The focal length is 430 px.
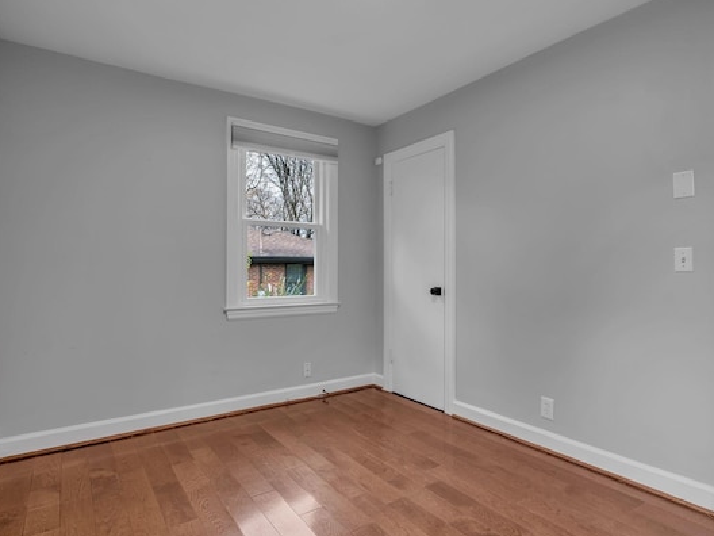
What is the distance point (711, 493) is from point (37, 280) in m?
3.85

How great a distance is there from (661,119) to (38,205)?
361 cm

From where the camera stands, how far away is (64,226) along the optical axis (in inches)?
107

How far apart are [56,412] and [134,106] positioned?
2121 mm

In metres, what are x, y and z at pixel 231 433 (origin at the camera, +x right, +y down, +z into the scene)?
(-0.88, 1.17, 2.99)

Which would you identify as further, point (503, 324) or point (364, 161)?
point (364, 161)

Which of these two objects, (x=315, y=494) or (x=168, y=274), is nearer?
(x=315, y=494)

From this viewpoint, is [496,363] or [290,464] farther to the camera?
[496,363]

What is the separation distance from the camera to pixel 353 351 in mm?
4108

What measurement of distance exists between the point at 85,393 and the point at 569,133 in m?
3.52

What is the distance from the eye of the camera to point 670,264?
89.0 inches

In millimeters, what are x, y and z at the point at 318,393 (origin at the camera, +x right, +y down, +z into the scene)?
(-349, 1120, 3838)

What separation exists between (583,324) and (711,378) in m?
0.63

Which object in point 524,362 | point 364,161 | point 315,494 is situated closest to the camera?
point 315,494

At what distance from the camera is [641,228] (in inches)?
93.0

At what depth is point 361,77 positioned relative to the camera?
3.16 meters

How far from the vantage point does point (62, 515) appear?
1.98 metres

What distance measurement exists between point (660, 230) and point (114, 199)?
10.8 feet

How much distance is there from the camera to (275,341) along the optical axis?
3606 mm

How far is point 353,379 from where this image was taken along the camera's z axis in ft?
13.4

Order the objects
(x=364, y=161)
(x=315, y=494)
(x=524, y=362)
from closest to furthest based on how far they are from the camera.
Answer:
(x=315, y=494)
(x=524, y=362)
(x=364, y=161)

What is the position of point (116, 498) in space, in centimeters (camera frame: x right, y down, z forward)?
(-122, 117, 213)

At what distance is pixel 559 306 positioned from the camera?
2.74m
